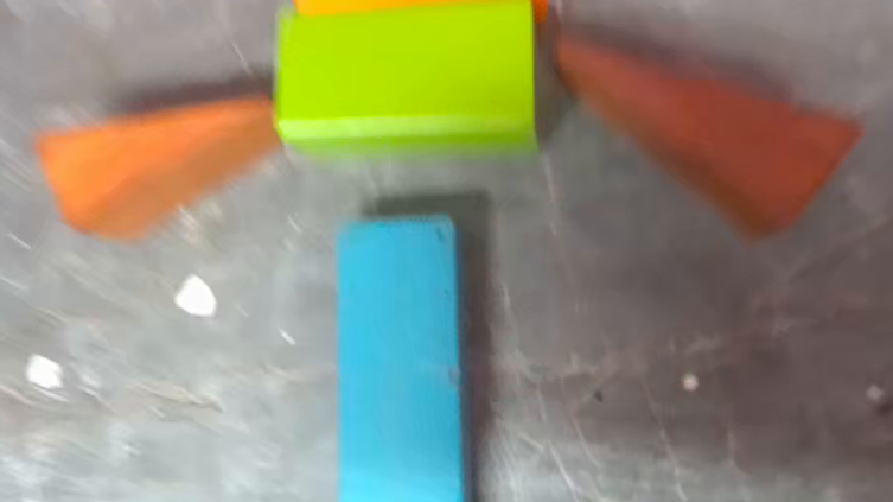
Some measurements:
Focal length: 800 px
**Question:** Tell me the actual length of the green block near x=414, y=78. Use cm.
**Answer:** approx. 6.1 cm

